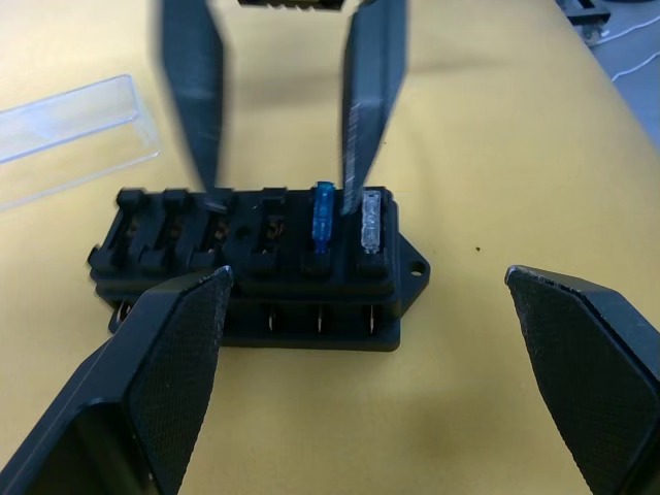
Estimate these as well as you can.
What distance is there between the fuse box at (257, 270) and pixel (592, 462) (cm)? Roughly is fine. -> 9 centimetres.
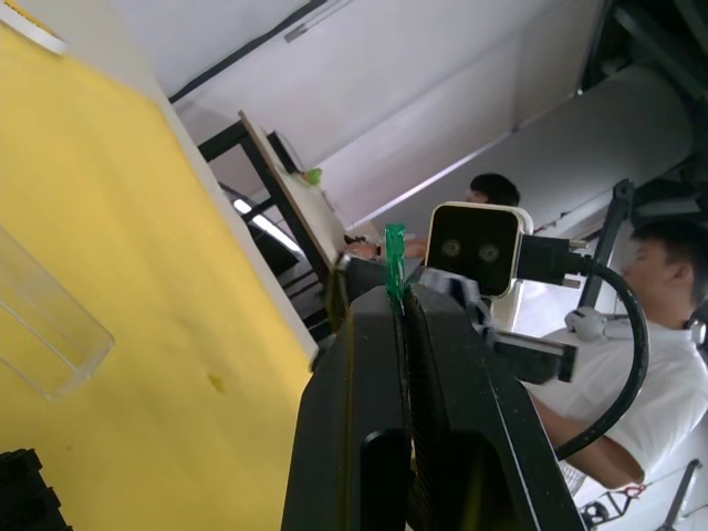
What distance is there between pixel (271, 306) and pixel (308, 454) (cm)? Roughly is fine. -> 57 centimetres.
